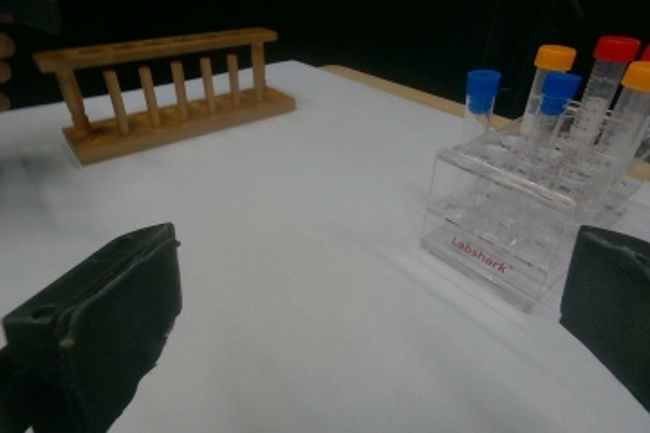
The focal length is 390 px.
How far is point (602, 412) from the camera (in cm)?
17.5
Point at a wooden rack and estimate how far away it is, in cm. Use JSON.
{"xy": [114, 138], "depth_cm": 37.4}
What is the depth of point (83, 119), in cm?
37.9
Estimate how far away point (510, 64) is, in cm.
152.2
